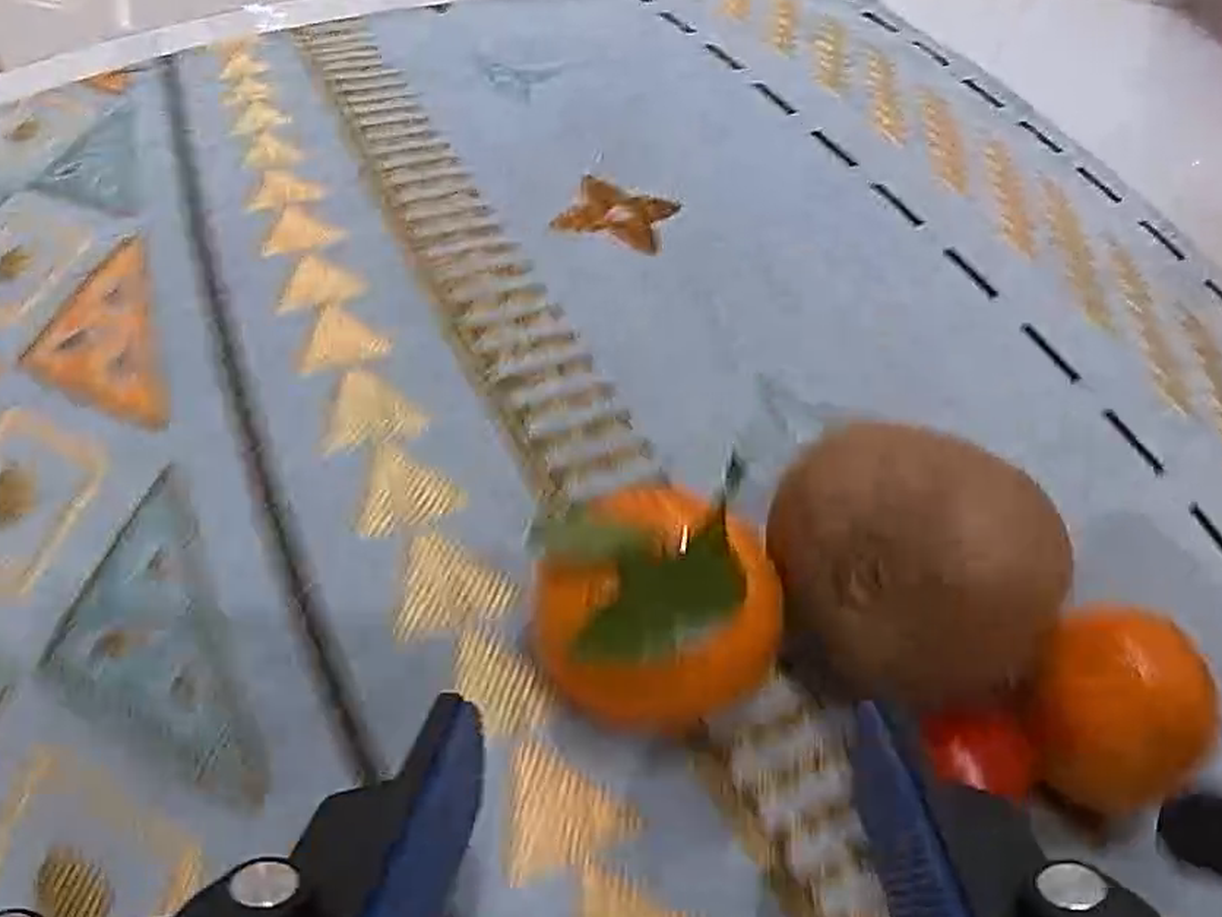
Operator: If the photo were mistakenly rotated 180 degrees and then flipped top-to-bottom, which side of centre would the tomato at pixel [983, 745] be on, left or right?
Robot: left
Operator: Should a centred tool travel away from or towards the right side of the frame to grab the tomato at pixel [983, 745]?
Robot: towards
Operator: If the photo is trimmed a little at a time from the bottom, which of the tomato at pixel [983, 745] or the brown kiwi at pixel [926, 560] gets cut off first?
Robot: the tomato
